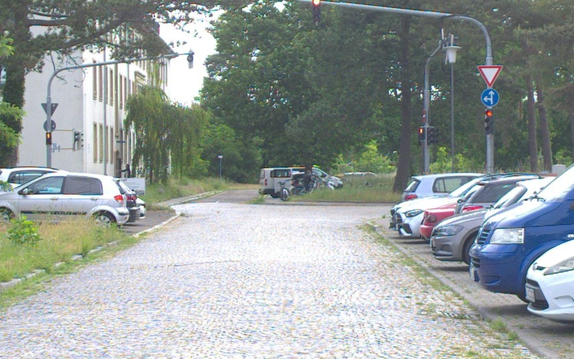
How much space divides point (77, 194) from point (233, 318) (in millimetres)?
24417

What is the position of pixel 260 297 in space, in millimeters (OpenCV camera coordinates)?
(-312, 1402, 20813)

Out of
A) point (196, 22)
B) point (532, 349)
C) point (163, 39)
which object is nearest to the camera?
point (532, 349)

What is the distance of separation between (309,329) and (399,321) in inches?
70.7

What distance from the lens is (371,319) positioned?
1861 cm

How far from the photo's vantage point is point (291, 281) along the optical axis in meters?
24.2

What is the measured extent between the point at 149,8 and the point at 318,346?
45.0m

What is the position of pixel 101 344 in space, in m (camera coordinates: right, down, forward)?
(-1.69, 1.49, 15.82)

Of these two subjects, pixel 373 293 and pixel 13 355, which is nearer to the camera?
pixel 13 355

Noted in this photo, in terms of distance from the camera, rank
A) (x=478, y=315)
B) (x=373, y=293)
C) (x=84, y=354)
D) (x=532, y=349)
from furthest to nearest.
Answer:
(x=373, y=293) → (x=478, y=315) → (x=532, y=349) → (x=84, y=354)

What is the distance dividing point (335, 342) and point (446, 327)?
243 cm

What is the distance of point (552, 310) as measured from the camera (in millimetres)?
17562

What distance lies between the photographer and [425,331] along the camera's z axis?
17378mm

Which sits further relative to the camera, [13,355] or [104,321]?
[104,321]

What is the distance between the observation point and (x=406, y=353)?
601 inches

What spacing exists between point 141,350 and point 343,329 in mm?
2702

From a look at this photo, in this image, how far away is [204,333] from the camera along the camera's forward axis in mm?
16525

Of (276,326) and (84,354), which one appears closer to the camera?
(84,354)

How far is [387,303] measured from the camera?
20.5 metres

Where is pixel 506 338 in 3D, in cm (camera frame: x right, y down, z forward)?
(216, 155, 1720)

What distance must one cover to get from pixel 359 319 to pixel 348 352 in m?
3.27

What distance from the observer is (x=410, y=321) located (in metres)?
18.7

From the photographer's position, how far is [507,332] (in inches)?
703
